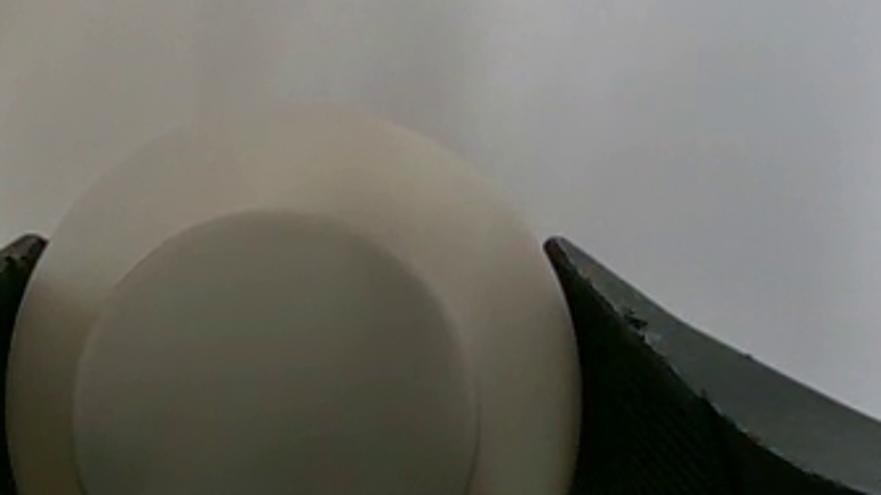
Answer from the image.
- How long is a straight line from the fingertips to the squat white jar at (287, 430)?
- 0.049 m
